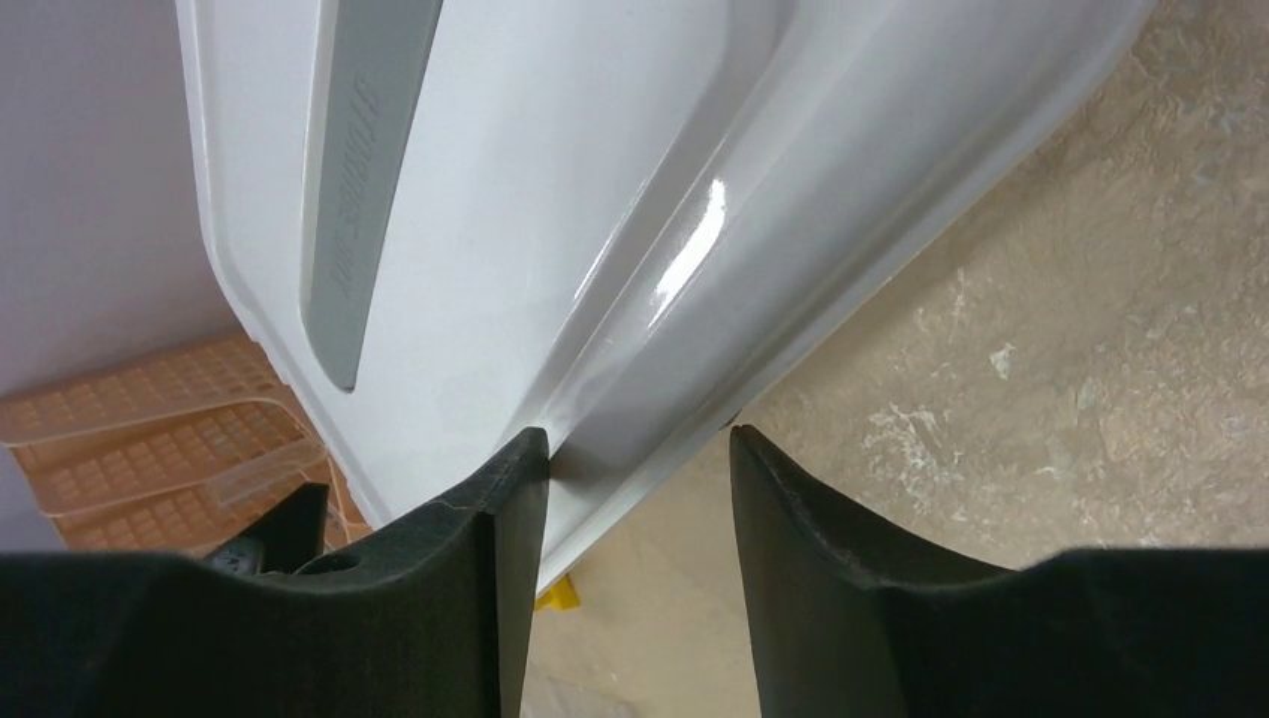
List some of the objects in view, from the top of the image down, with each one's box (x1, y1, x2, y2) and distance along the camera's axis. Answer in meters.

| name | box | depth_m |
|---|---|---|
| orange plastic basket | [0, 332, 314, 446] | 0.630 |
| orange plastic basket | [12, 402, 325, 516] | 0.659 |

